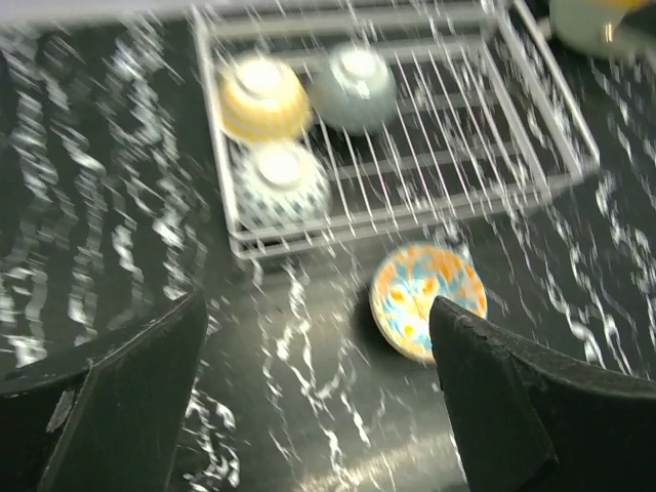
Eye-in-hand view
What's the depth to the point at (x=337, y=431)? Measure in m.
~0.425 metres
Where along the depth axis is the point at (x=54, y=169), counting from the camera? Measure in m.
~0.481 metres
Does the point at (x=350, y=394) sit beyond the 0.3 metres mark from the camera? Yes or no?
Yes
Taking depth into account, what's the distance between the point at (x=107, y=160) and the point at (x=350, y=394)? Measure in m.
~0.404 metres
What's the z-distance of the point at (x=469, y=103) from the camera? Measure in m.
~0.610 metres
